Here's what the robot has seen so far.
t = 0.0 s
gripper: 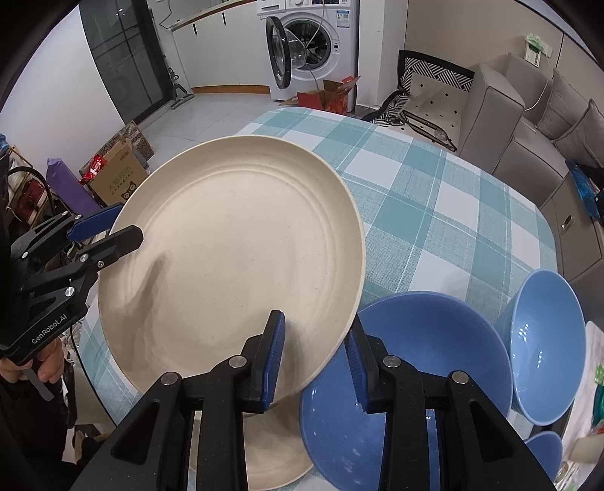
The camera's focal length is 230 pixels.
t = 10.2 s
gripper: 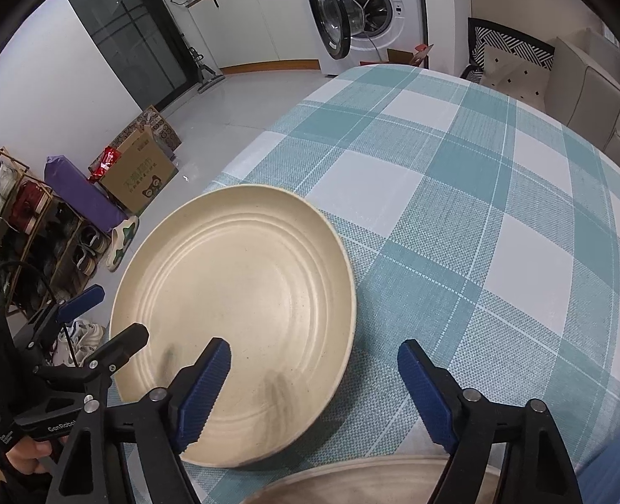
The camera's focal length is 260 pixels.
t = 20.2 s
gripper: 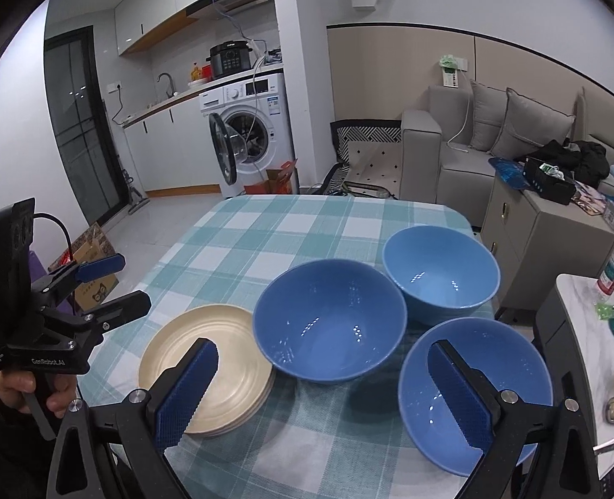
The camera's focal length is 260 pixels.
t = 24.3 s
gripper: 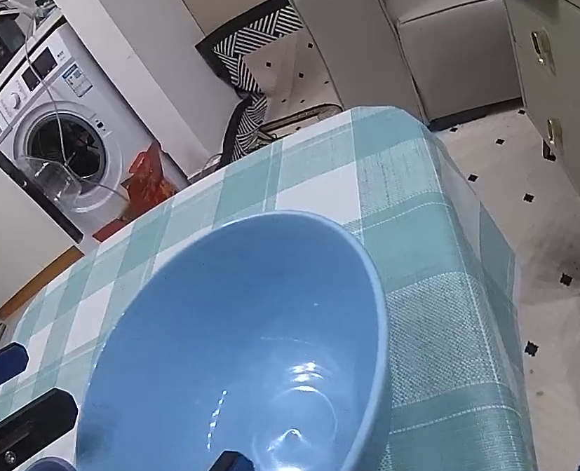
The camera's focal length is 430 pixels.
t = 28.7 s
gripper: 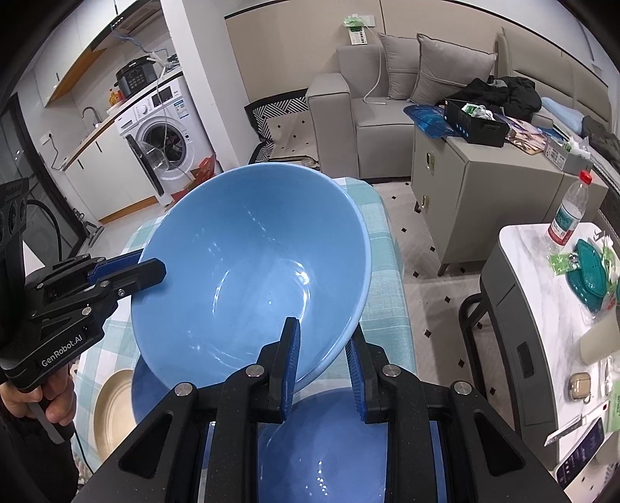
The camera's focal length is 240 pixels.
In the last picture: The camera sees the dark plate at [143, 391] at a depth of 8 inches.
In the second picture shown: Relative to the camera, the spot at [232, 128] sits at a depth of 48 inches.
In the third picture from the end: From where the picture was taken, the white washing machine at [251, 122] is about 57 inches away.
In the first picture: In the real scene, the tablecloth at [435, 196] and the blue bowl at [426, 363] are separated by 10 inches, point to point.
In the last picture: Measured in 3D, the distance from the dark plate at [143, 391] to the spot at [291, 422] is 8 inches.
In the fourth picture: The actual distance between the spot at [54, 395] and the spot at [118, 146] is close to 56 inches.
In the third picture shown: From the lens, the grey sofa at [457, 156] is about 45 inches away.
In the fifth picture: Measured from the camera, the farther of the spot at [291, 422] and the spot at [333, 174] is the spot at [333, 174].
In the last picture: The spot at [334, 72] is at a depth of 48 inches.
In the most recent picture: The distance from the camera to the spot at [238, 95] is 48 inches.
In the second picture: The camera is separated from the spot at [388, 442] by 4 inches.
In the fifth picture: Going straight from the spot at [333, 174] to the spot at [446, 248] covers 28 inches.
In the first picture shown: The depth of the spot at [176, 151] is 47 inches.
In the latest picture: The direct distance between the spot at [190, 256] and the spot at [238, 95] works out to 64 inches.
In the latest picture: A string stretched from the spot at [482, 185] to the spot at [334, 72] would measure 56 inches.
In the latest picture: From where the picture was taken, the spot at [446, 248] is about 25 inches away.
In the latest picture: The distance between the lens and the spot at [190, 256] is 7 inches.
